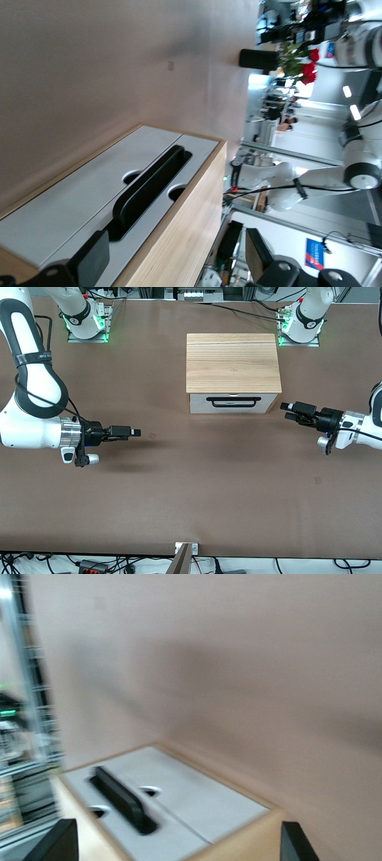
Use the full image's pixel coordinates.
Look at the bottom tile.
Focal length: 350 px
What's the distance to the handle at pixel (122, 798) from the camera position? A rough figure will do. 19 in.
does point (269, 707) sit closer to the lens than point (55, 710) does Yes.
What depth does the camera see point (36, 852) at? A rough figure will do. 5 in.
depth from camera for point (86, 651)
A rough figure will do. 38 in.
